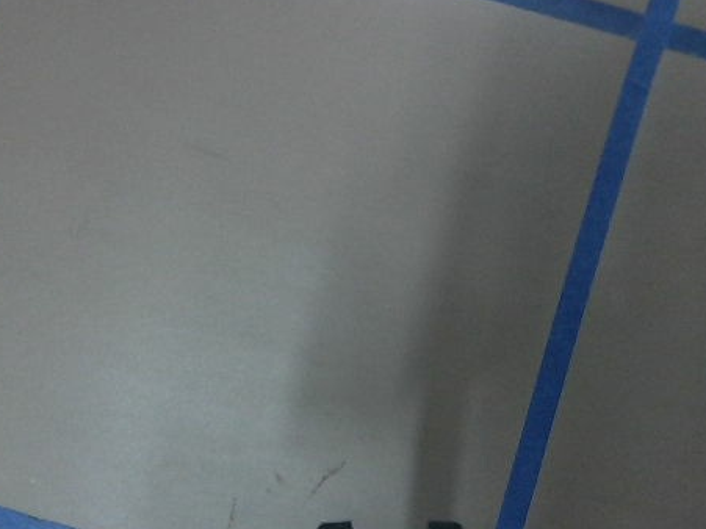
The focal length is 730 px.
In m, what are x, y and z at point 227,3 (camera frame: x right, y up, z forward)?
(-0.046, 0.096, 0.274)

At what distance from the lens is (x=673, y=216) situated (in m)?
0.271

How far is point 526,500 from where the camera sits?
26.5 cm

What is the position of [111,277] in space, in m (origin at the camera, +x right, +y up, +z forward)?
(-0.090, -0.005, 0.269)

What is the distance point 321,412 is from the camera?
26.7cm

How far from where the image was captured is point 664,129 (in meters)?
0.272

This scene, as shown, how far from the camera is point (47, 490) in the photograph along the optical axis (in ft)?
0.868

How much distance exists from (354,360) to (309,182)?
68 millimetres

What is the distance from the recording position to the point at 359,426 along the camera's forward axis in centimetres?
26.6

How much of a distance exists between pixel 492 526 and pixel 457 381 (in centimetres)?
5.5

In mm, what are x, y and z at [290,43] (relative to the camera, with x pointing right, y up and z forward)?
(-23, 82, 273)

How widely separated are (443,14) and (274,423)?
16.3 cm

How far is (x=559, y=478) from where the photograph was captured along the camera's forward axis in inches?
10.47

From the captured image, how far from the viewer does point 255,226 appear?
0.270 metres

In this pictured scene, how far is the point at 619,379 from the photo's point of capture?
268 millimetres

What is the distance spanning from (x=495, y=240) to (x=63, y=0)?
18.3 cm

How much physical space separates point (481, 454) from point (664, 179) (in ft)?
0.398

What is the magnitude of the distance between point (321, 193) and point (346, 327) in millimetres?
51
